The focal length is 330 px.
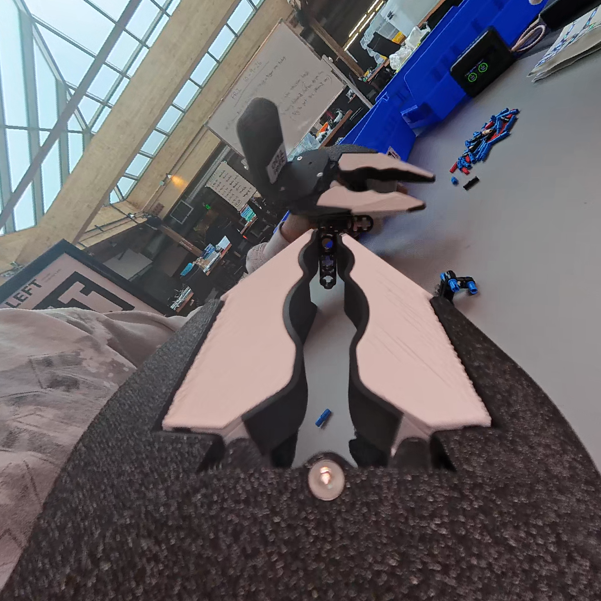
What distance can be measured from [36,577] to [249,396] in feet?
0.119

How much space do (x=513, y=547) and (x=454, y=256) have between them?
0.256 m

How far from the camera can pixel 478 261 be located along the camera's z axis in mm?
239

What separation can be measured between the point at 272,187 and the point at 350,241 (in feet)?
0.839

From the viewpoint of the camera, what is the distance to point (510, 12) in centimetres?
46.1

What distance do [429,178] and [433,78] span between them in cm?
35.6

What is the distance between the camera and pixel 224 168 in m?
2.436

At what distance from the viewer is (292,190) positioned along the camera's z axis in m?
0.338

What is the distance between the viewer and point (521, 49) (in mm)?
415

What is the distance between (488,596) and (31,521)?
0.302 m

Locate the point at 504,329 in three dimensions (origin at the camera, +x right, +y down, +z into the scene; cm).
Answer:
(11.9, 1.6, 18.6)

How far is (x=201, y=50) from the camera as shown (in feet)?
14.911

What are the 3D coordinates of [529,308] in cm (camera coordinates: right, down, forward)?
(13.0, 0.4, 17.9)

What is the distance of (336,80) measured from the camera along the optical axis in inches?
86.97

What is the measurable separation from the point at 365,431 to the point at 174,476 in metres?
0.040

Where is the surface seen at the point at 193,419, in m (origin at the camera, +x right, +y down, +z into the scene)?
(-0.020, 0.022, 0.069)

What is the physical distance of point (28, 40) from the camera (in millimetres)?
4958

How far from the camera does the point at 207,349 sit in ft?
0.271
